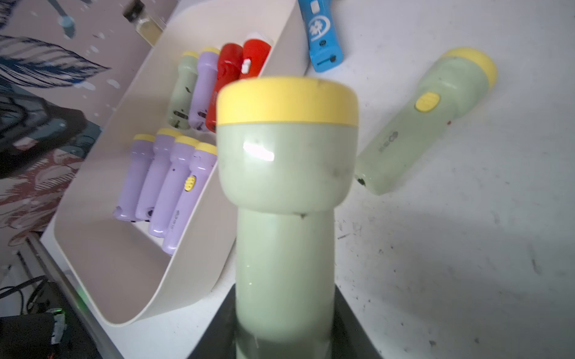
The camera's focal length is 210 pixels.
Query: How far does the spot at column 278, row 314 sit from the spot at column 39, row 305? (in centimeters)
Result: 49.5 centimeters
Query: Estimate the true distance between the spot at column 350, row 78 and the spot at column 470, row 270. (in centimeters)
Result: 20.5 centimeters
Query: quick check: the spot at column 39, row 305 or the spot at column 519, row 75 closer to cam?
Result: the spot at column 519, row 75
Query: The spot at column 519, row 75 is how far from the spot at column 165, row 231? (in centimeters)
Result: 37.3 centimeters
Query: Given the spot at column 350, row 78 and the spot at column 470, row 270, return the one closer to the camera.
Result: the spot at column 470, row 270
Query: So how much further back is the spot at column 449, row 254 than the spot at column 278, row 314, then? (in centimeters)
Result: 9.4 centimeters
